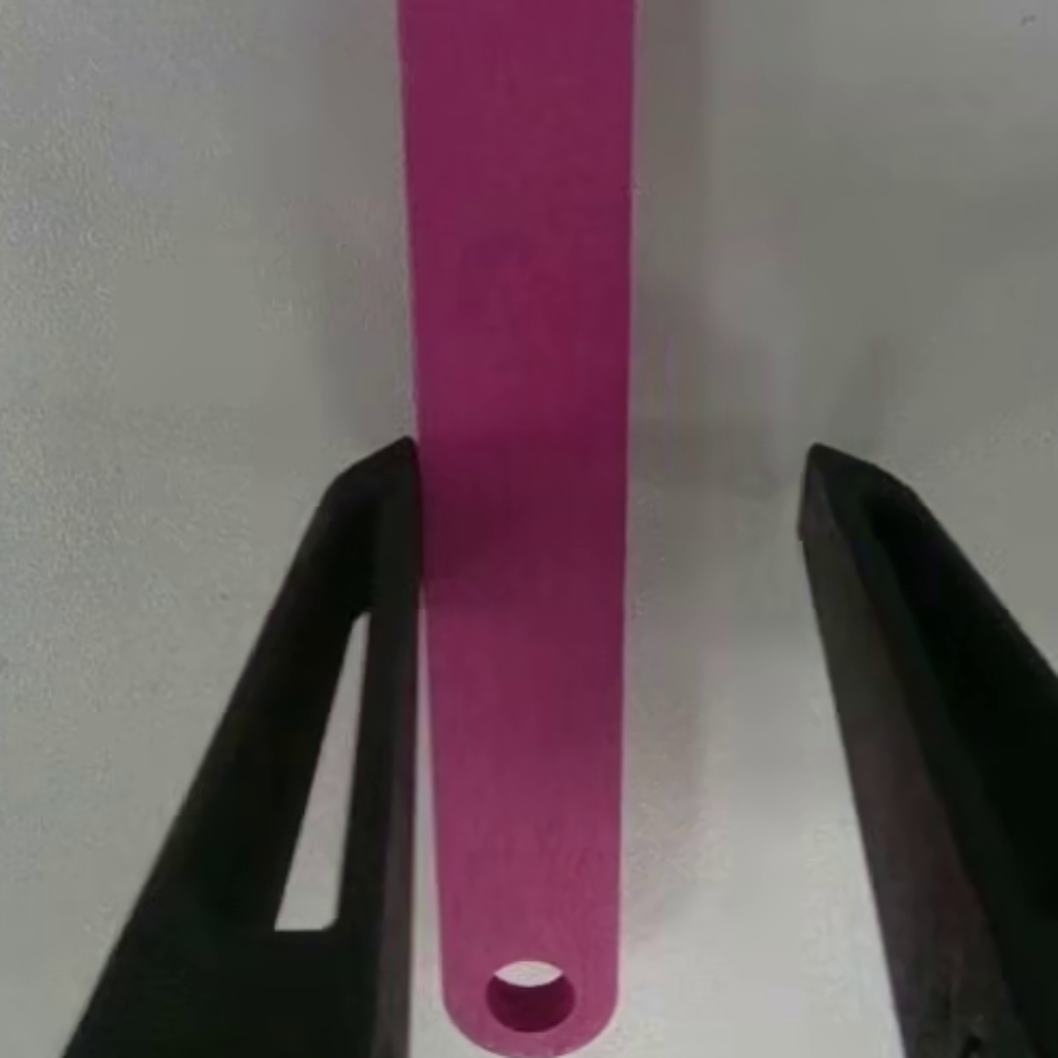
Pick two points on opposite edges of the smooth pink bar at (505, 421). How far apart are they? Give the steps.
Physical size ≈ 1.7 cm
Endpoints: (417, 421), (625, 421)
Size in the image = 625 − 417 = 208 px
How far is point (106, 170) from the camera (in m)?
0.118
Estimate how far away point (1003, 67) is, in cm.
11.3
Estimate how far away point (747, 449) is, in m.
0.127
